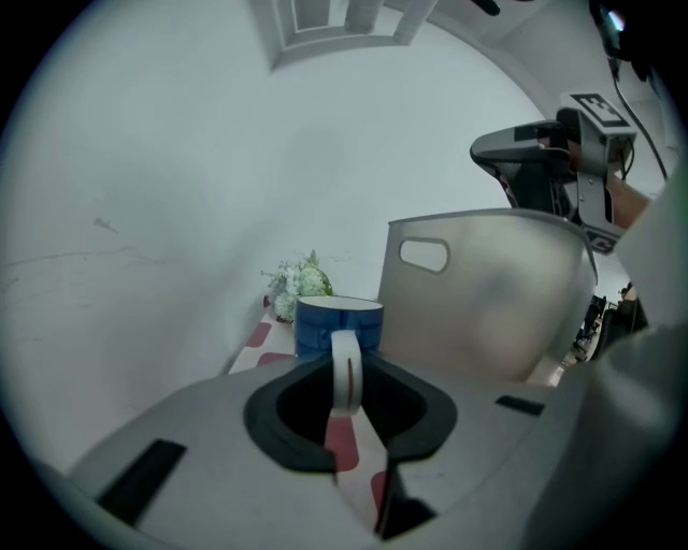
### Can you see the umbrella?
no

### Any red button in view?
no

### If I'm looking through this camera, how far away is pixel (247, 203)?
43.9 centimeters

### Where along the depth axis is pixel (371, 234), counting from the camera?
51.9 centimeters

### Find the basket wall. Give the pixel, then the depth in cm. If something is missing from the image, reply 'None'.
(484, 290), 8.6 centimeters

